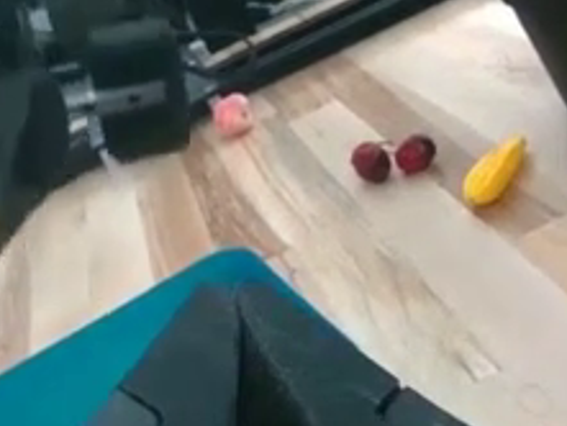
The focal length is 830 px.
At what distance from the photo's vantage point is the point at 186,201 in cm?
60.1

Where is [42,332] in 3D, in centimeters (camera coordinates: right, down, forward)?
(-15.3, 7.5, 51.2)

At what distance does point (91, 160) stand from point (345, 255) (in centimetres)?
34.9

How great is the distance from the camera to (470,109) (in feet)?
1.833

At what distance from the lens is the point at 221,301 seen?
3.88 inches

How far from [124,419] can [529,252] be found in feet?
1.197

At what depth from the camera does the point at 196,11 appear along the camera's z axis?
1.134 m

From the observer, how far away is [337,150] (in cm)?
58.0

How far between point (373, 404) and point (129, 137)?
1.029 ft

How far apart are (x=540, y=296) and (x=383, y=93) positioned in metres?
0.282

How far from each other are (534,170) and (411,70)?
0.206 meters

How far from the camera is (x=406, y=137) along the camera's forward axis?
0.560 meters

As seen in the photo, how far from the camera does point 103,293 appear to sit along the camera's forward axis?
1.730 feet

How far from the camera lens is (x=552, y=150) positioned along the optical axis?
480 mm

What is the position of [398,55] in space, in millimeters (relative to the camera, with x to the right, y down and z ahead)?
(90, -128, 688)

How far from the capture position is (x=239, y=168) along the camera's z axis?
0.615m

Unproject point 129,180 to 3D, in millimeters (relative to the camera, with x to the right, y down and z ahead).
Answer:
(-129, -27, 677)
